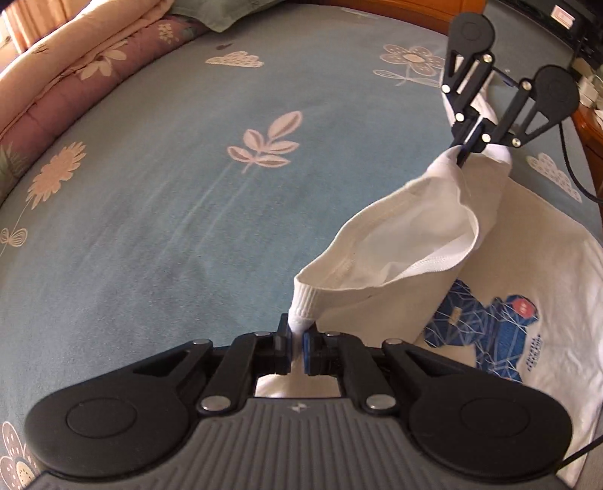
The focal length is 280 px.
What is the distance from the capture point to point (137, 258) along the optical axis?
0.825ft

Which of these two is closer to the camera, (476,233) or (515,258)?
(476,233)

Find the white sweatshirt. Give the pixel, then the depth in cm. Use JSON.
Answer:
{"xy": [534, 264], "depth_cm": 22.8}

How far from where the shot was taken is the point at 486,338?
0.652ft

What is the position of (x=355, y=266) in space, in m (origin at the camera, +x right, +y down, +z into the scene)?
(0.032, 0.007, 0.155)

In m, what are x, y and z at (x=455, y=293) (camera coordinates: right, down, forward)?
(0.139, 0.035, 0.221)

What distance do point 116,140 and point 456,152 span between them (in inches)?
18.11

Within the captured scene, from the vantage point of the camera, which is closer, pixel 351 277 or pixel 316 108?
pixel 351 277

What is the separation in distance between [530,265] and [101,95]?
809 millimetres

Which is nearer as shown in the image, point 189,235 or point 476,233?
point 476,233

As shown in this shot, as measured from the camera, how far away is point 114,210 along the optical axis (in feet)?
0.925

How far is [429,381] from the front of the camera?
64mm

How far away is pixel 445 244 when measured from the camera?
16.7cm

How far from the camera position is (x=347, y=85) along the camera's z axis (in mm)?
377

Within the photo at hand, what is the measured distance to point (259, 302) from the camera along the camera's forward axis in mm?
228

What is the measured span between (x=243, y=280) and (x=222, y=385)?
17.5 cm

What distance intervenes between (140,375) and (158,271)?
20.1cm

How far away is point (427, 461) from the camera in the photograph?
4.1cm
